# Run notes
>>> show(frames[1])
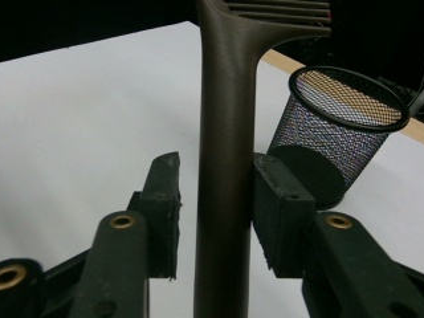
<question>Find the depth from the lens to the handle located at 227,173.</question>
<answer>3in</answer>
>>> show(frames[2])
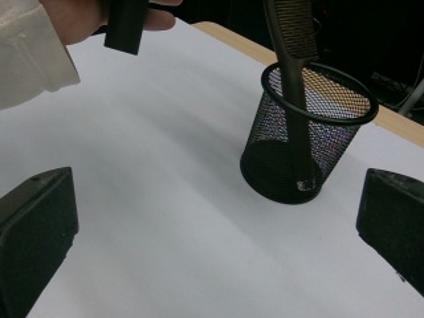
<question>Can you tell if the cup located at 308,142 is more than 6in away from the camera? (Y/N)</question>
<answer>Y</answer>
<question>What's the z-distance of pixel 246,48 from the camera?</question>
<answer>21in</answer>
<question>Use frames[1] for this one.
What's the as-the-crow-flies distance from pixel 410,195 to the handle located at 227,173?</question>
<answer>12in</answer>
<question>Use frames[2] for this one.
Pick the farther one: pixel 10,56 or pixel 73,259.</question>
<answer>pixel 73,259</answer>
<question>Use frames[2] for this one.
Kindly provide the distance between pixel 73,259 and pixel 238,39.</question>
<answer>19in</answer>
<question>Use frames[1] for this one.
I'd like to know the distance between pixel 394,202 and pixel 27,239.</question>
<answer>13in</answer>
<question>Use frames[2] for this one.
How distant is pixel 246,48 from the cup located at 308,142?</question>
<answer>14in</answer>
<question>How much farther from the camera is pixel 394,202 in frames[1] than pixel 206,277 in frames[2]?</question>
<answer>3in</answer>
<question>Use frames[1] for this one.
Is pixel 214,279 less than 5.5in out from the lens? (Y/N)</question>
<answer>Y</answer>
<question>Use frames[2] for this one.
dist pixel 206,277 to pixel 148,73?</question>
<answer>11in</answer>
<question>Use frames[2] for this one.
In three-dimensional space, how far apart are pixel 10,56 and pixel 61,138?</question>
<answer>5in</answer>
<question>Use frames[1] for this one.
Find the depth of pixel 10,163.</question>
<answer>10in</answer>
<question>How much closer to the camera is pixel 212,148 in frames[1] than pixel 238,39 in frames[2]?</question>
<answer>19in</answer>
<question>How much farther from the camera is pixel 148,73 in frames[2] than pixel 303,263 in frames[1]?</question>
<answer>13in</answer>
